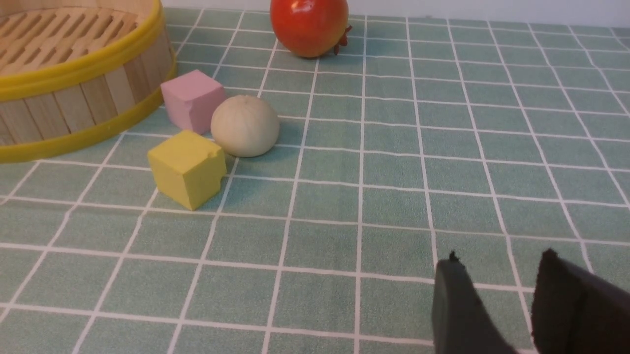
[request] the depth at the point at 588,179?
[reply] Roughly 13.5 in.
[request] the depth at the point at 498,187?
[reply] Roughly 13.2 in.
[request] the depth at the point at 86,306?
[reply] Roughly 10.0 in.
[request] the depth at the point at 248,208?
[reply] Roughly 12.3 in.
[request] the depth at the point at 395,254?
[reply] Roughly 11.3 in.
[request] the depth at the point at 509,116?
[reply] Roughly 15.9 in.
